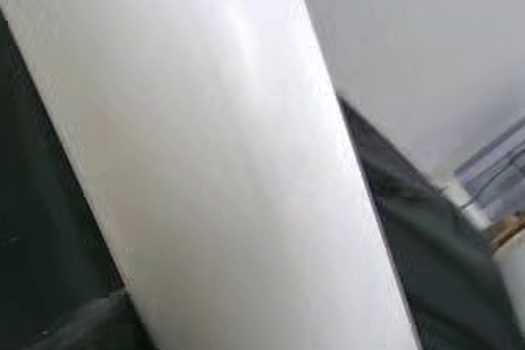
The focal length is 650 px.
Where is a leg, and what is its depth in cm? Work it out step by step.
Position in the image: (230, 259)
Endpoints: (141, 317), (376, 219)
Apparent size = sqrt((376 - 141)^2 + (317 - 219)^2) = 255 px
True size: about 3.2 cm
Distance from the camera = focal length * true size / apparent size = 650 * 3.2 / 255 = 8.2 cm
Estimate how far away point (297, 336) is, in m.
0.078
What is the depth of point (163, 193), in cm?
7.3
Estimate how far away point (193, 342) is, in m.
0.079
